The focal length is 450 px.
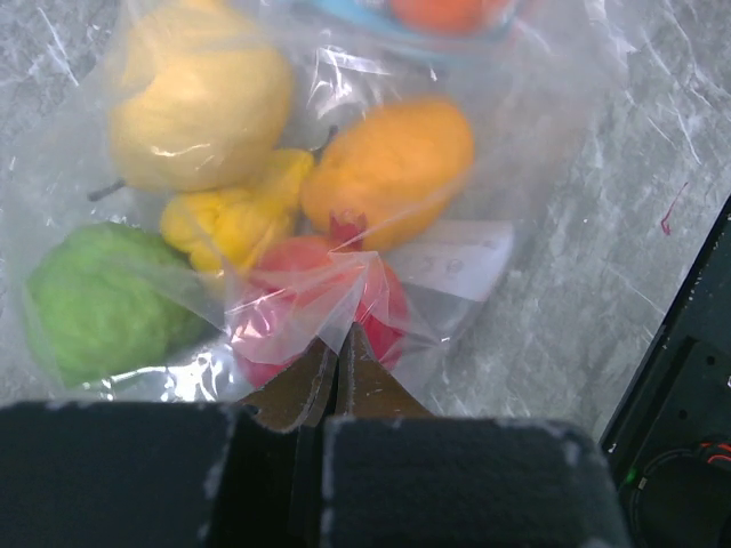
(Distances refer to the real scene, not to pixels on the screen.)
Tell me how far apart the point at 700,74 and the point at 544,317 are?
0.687 feet

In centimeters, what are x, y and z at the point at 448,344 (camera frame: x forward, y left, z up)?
(26.9, -5.1, -4.1)

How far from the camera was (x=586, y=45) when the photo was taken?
0.979 feet

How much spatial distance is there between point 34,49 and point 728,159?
444 mm

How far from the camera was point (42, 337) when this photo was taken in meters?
0.190

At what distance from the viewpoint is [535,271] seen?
281 mm

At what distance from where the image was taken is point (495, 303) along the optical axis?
0.905 feet

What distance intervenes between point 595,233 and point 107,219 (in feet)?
0.972

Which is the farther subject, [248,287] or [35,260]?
[35,260]

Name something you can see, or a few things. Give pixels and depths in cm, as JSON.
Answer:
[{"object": "yellow lemon", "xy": [200, 103], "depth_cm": 19.0}, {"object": "red apple", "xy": [326, 297], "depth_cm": 16.4}, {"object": "zip-top bag", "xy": [537, 127], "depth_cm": 28.9}, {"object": "orange-coloured fruit", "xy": [394, 166], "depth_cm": 21.0}]

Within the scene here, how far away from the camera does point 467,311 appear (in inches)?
10.62

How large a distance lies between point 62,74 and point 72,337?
0.160m

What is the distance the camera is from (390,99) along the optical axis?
10.81 inches

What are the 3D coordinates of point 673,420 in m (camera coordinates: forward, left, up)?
(0.279, -0.195, -0.091)

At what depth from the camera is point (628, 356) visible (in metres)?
0.286

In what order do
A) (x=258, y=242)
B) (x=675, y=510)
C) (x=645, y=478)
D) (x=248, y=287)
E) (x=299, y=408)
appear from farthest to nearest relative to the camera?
(x=645, y=478), (x=675, y=510), (x=258, y=242), (x=248, y=287), (x=299, y=408)

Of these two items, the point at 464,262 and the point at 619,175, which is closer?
the point at 464,262

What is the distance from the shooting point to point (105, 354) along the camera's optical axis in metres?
0.194
